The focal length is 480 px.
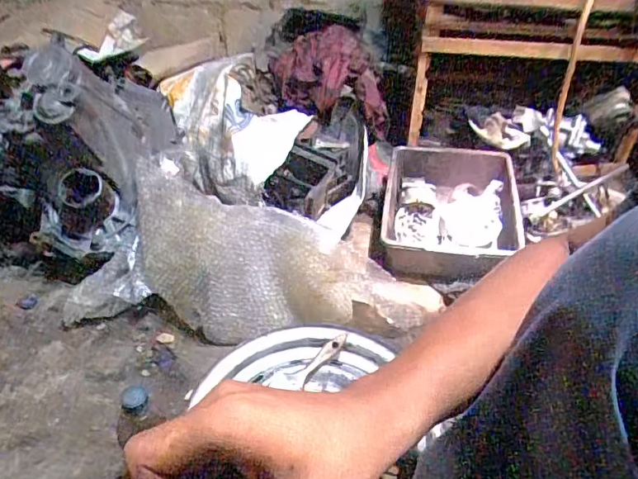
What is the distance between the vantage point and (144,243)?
0.943m

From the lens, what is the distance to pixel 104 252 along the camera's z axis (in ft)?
3.295

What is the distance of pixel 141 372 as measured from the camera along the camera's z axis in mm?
894

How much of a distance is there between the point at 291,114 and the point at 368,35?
29.9cm

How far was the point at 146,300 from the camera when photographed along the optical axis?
941 millimetres

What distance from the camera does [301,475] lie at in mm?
220

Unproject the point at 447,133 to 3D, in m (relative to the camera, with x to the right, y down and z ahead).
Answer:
(0.362, -0.298, 1.339)

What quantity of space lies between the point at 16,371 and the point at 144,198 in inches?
15.49

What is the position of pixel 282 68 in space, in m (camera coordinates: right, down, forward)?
(-0.091, -0.425, 1.190)

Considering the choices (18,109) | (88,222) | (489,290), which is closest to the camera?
(489,290)

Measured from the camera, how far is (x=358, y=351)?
78.8cm

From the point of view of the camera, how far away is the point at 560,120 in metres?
1.235

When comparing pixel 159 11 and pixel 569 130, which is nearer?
pixel 569 130

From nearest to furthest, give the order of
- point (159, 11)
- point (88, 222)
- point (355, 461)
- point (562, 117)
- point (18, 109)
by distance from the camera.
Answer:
point (355, 461)
point (18, 109)
point (88, 222)
point (562, 117)
point (159, 11)

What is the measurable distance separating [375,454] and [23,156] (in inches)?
36.14

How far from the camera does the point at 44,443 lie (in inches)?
30.88

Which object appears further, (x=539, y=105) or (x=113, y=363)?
(x=539, y=105)

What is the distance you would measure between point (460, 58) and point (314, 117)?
0.424m

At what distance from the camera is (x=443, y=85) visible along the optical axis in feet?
4.155

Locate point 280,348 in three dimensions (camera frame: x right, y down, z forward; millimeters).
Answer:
(-63, 178, 778)

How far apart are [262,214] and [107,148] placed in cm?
36.8

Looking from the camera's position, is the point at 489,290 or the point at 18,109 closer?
the point at 489,290

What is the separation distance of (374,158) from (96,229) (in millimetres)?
786
